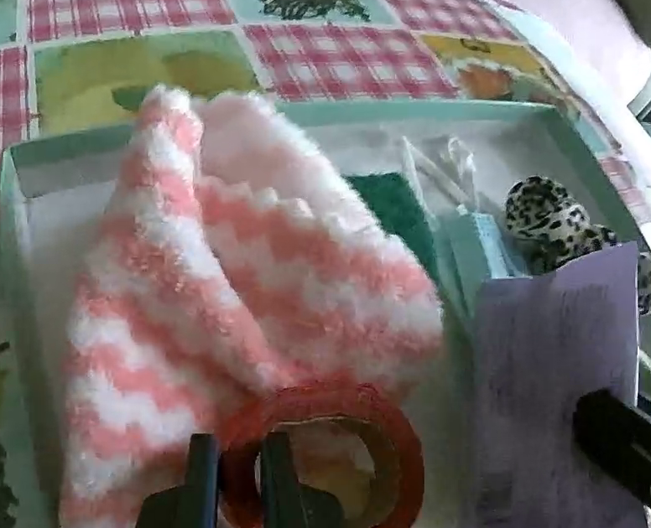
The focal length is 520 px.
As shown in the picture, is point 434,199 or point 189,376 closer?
point 189,376

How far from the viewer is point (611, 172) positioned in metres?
0.324

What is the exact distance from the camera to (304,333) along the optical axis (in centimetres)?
13.6

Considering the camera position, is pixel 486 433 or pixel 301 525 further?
pixel 486 433

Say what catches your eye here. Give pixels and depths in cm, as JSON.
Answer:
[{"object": "lilac paper sheet", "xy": [557, 403], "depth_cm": 14.2}, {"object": "red tape roll", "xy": [339, 453], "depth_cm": 14.9}, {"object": "shallow teal-rimmed tray", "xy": [12, 210], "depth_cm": 15.5}, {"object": "green scouring sponge", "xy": [385, 198], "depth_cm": 19.4}, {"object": "fluffy pink-and-white striped sock", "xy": [217, 277], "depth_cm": 12.6}, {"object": "leopard-print scrunchie", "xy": [553, 223], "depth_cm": 20.7}]

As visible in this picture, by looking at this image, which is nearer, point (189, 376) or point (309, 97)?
point (189, 376)

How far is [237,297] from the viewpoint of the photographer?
0.130m

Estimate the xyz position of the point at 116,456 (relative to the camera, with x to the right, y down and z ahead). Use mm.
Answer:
(-46, 43, 102)

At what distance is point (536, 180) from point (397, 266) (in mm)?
126

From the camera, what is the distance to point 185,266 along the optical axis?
12.3 cm

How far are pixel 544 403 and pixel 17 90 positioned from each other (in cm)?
26.2

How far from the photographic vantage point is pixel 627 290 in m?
0.137

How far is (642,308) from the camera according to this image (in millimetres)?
202

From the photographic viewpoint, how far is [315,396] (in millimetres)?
131

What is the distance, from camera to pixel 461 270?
0.676 feet

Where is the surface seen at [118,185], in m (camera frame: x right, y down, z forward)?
(-0.054, -0.022, 0.127)

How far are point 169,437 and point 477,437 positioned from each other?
98 mm

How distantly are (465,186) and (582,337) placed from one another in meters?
0.127
